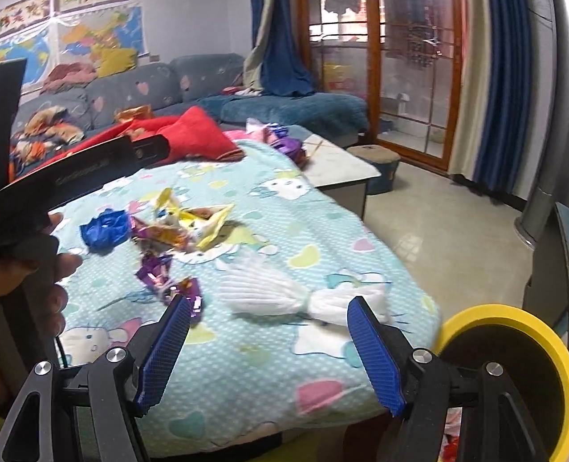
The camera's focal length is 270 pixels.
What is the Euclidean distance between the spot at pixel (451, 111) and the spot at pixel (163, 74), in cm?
The distance is about 262.9 cm.
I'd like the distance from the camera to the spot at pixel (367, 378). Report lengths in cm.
The depth is 17.8 cm.
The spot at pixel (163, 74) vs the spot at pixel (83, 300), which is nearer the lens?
The spot at pixel (83, 300) is nearer.
